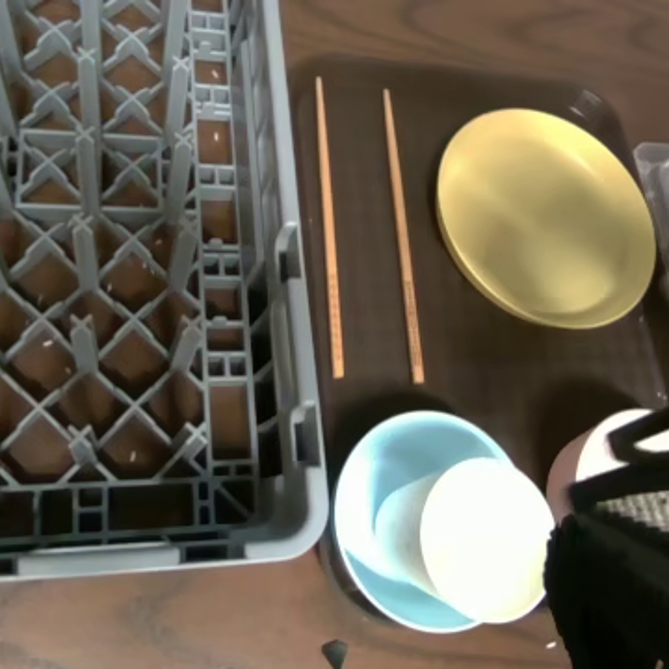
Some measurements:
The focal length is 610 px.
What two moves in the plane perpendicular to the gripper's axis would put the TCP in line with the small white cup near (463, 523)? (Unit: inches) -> right by 4.1 in, down by 5.5 in
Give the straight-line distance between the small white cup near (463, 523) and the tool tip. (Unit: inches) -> 9.2 in
